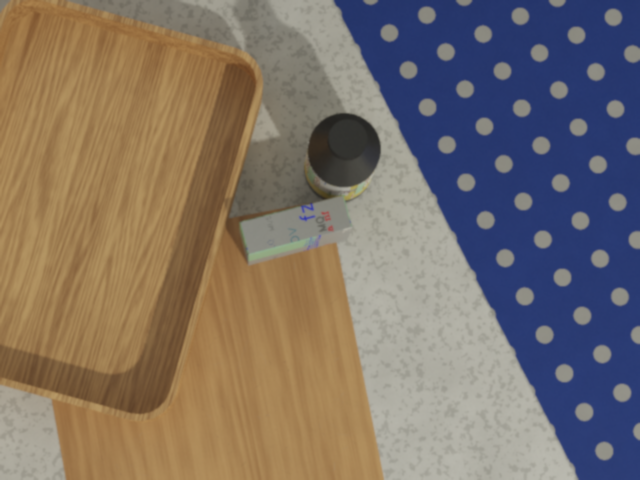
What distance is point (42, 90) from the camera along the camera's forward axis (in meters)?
1.447

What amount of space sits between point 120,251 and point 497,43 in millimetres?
855

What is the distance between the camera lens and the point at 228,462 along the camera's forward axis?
141.5cm

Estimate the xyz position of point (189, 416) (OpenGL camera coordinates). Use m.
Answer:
(-0.108, -0.146, -1.419)

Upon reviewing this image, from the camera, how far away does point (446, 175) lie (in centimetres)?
212.3

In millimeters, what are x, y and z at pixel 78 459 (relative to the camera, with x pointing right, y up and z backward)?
(-198, -180, -1410)

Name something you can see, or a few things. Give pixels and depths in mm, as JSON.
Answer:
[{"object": "box", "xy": [295, 230], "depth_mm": 1373}]

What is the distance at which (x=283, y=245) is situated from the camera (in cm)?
137.1

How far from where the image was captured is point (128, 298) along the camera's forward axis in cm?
142.7

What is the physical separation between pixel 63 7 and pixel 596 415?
959 millimetres

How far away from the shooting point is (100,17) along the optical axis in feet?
4.648

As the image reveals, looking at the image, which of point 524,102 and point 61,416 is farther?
point 524,102

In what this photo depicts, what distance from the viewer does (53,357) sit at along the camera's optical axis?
1.417 m

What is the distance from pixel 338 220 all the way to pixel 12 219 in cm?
27.7

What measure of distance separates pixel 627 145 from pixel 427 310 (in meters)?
0.777

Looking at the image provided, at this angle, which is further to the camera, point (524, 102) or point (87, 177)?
point (524, 102)

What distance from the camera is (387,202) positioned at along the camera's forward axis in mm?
1451
